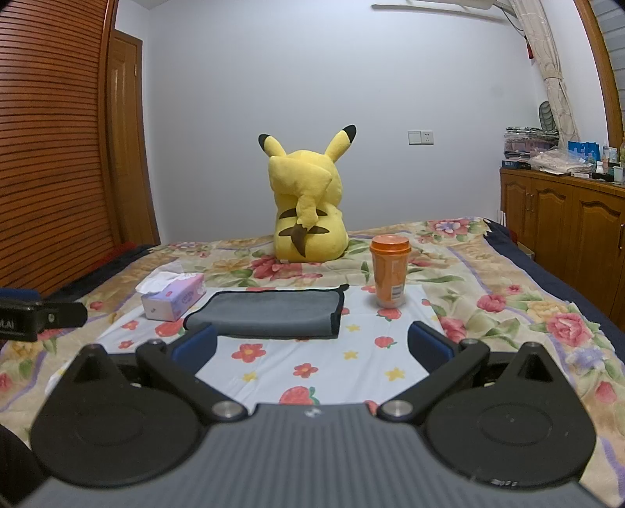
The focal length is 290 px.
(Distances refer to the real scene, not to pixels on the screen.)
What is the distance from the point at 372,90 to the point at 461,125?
0.632 meters

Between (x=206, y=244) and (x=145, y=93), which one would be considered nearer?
(x=206, y=244)

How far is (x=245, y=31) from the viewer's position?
154.0 cm

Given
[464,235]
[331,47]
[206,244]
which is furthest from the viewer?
[331,47]

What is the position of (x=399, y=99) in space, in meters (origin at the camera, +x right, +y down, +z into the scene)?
(0.547, -1.017, 1.620)

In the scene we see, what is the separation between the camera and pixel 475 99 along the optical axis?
1528 millimetres

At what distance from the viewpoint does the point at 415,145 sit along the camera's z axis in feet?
5.593

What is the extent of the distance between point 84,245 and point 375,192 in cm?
165.3

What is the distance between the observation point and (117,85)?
141.3 centimetres

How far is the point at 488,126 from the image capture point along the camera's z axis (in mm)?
1570

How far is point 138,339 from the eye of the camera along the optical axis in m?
0.493

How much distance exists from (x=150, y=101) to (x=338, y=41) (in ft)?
4.805

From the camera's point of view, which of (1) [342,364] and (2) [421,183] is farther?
(2) [421,183]

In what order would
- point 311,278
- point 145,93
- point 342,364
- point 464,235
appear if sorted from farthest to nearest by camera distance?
point 145,93, point 464,235, point 311,278, point 342,364

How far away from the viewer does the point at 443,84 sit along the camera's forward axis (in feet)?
5.038

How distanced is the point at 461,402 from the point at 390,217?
6.241ft

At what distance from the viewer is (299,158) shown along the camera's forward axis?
86.1 centimetres

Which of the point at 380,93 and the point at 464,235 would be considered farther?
the point at 380,93

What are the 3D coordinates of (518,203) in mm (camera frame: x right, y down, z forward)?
(1299, -341, 1486)

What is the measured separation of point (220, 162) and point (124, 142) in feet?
2.477

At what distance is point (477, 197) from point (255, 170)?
154.6 cm

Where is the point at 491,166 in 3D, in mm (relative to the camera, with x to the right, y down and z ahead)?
(1224, -624, 1659)

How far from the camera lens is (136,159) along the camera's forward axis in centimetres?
174.5
